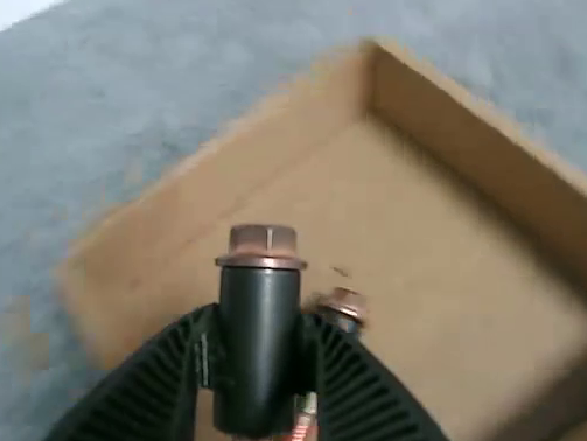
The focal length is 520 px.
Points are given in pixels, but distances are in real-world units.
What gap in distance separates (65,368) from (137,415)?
0.475 feet

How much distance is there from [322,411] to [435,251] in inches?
4.70

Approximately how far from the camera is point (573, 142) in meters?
0.212

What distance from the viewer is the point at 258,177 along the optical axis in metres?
0.226

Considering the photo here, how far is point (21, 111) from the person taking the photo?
0.956 ft

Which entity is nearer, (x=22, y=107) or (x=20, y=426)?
(x=20, y=426)

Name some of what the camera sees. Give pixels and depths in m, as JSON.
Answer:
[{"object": "bolt", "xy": [263, 246], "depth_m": 0.119}, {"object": "black sleeve", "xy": [256, 354], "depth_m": 0.113}]

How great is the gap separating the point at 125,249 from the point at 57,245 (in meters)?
0.059

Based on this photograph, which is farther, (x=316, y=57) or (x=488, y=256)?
(x=316, y=57)

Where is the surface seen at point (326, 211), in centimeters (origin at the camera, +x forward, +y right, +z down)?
(21.8, 1.4, -0.4)

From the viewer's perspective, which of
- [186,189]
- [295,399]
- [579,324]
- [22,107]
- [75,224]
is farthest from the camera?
[22,107]

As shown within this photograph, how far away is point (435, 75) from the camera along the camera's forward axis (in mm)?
192

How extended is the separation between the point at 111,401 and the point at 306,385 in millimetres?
44

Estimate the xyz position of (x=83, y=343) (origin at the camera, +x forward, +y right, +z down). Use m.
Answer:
(0.216, -0.086, 0.051)

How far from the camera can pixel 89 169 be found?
260mm

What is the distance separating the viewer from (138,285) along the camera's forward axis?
218 mm

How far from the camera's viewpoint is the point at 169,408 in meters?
0.089

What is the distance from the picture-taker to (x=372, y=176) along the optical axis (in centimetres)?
22.1
